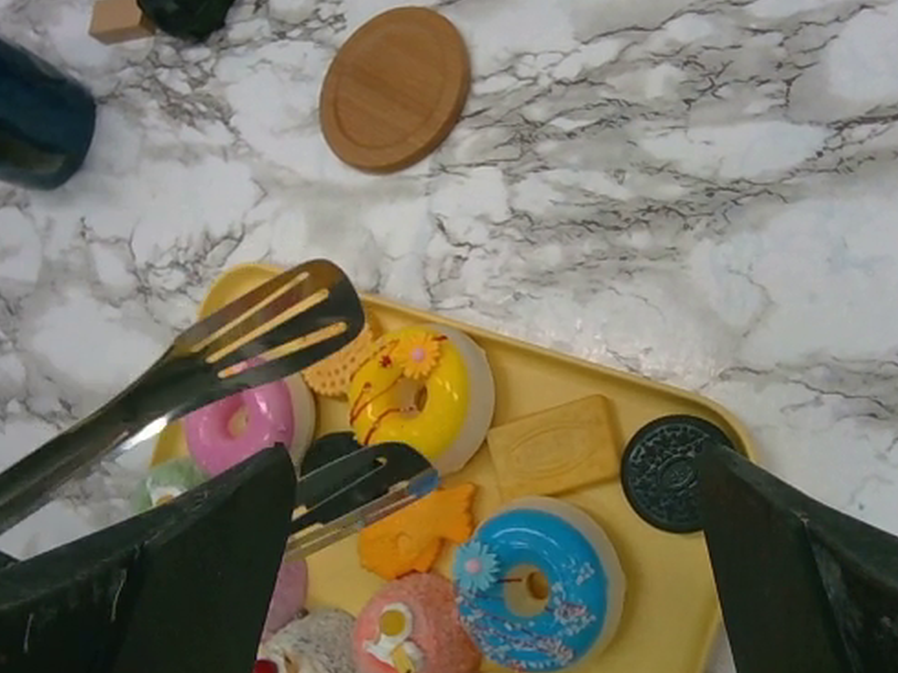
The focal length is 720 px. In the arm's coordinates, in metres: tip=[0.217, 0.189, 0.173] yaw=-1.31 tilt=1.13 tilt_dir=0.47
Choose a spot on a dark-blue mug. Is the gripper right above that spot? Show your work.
Dark-blue mug: at (11, 118)
Going straight down, the gripper lands at: (661, 491)
Error right in the image ≈ -0.374 m
Error up in the image ≈ 0.231 m
Image right, in the arm's axes = (cos(yaw), sin(yaw)) = (cos(-1.31), sin(-1.31)) = (0.258, -0.966)
Image up, in the arm's axes = (-sin(yaw), cos(yaw)) = (0.966, 0.258)
Move = error right × image right + error up × image up = -0.374 × (0.258, -0.966) + 0.231 × (0.966, 0.258) = (0.127, 0.421) m
Goal = tip + move = (0.217, 0.189) + (0.127, 0.421) = (0.344, 0.610) m
Length of the move = √(0.127² + 0.421²) = 0.440 m
Lined up (within 0.02 m)? 0.440 ≥ 0.02, so no
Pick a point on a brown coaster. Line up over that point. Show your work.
Brown coaster: at (394, 92)
Going straight down, the gripper lands at: (661, 491)
Error right in the image ≈ -0.129 m
Error up in the image ≈ 0.207 m
Image right, in the arm's axes = (cos(yaw), sin(yaw)) = (cos(-1.31), sin(-1.31)) = (0.258, -0.966)
Image up, in the arm's axes = (-sin(yaw), cos(yaw)) = (0.966, 0.258)
Move = error right × image right + error up × image up = -0.129 × (0.258, -0.966) + 0.207 × (0.966, 0.258) = (0.167, 0.178) m
Goal = tip + move = (0.217, 0.189) + (0.167, 0.178) = (0.384, 0.367) m
Length of the move = √(0.167² + 0.178²) = 0.244 m
Lined up before moving (within 0.02 m)? 0.244 ≥ 0.02, so no
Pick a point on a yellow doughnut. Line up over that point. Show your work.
Yellow doughnut: at (422, 389)
Going straight down, the gripper lands at: (661, 491)
Error right in the image ≈ -0.104 m
Error up in the image ≈ 0.047 m
Image right, in the arm's axes = (cos(yaw), sin(yaw)) = (cos(-1.31), sin(-1.31)) = (0.258, -0.966)
Image up, in the arm's axes = (-sin(yaw), cos(yaw)) = (0.966, 0.258)
Move = error right × image right + error up × image up = -0.104 × (0.258, -0.966) + 0.047 × (0.966, 0.258) = (0.019, 0.113) m
Goal = tip + move = (0.217, 0.189) + (0.019, 0.113) = (0.236, 0.302) m
Length of the move = √(0.019² + 0.113²) = 0.115 m
Lined up before moving (within 0.02 m)? 0.115 ≥ 0.02, so no
